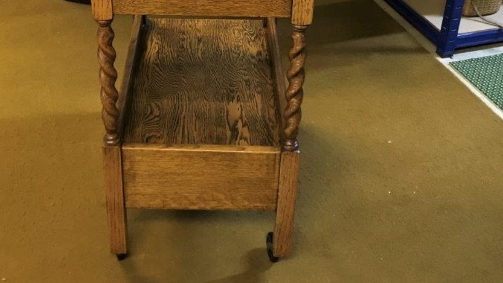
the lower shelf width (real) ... 0.3 meters
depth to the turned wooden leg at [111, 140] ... 1.9 meters
